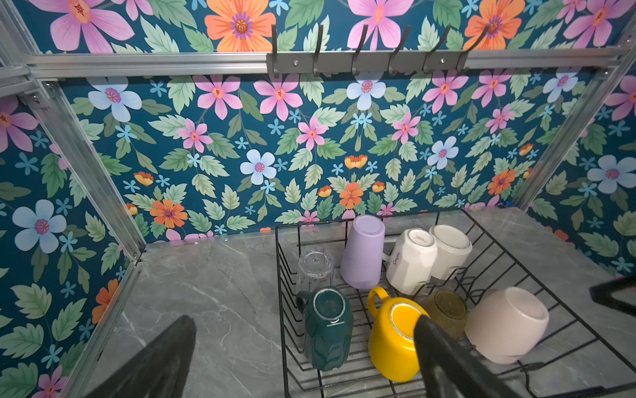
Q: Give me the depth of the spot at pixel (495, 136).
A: about 0.607 m
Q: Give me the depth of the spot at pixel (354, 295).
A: about 0.473 m
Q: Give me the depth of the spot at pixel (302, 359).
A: about 0.386 m
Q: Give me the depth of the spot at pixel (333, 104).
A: about 0.494 m
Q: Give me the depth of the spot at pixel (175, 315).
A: about 0.442 m
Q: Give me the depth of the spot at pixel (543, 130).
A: about 0.620 m
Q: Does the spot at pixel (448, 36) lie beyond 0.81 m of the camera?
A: nope
